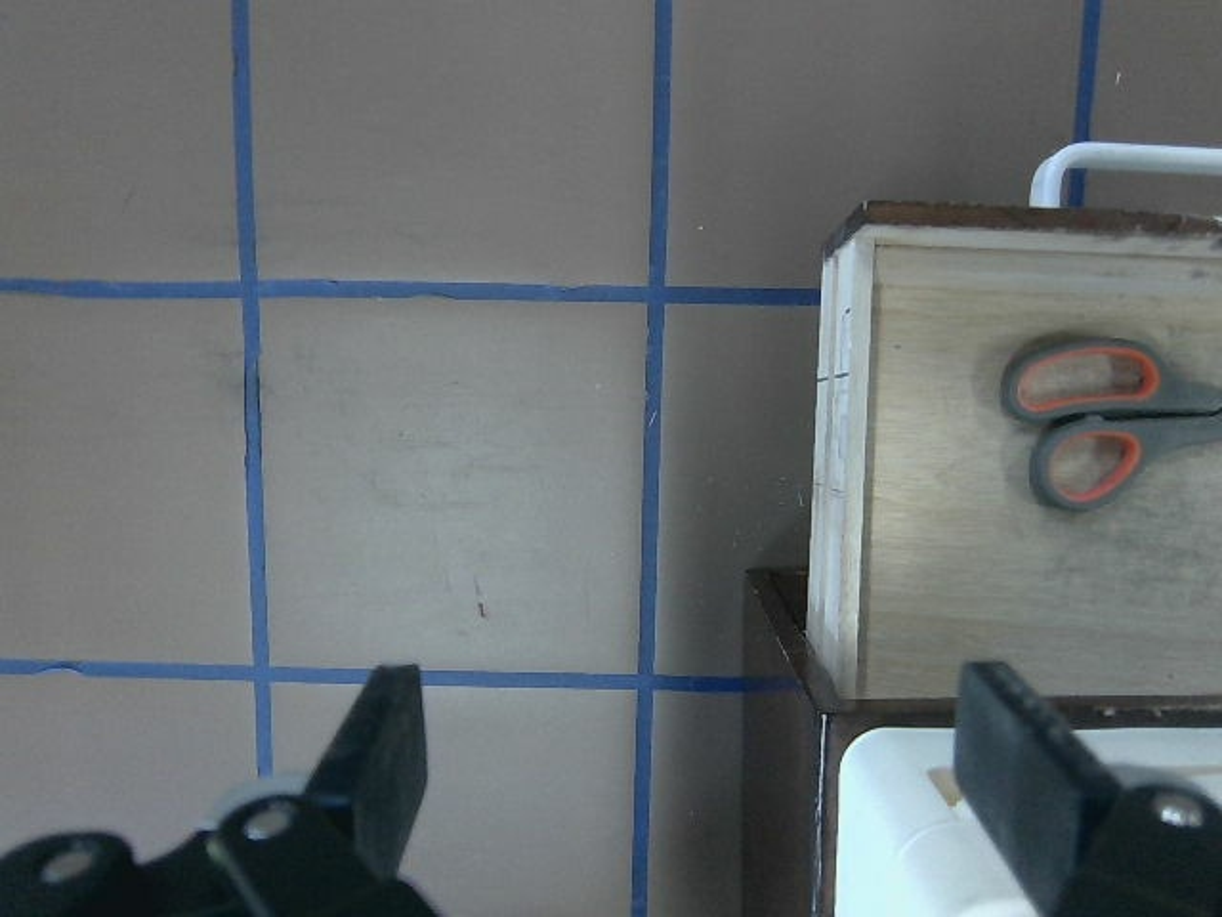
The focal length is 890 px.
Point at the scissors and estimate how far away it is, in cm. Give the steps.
Location: (1114, 405)
Edges: (1091, 339), (1138, 473)
Size in pixels = √((1138 − 1091)² + (473 − 339)²) = 142 px
Actual size ≈ 6.4 cm
Distance = focal length × actual size / size in pixels = 890 × 6.4 / 142 = 40.1 cm
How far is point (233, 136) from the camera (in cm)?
51.3
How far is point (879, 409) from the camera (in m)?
0.412
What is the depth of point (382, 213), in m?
0.517
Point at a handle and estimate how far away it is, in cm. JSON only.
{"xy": [1121, 157], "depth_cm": 36.9}
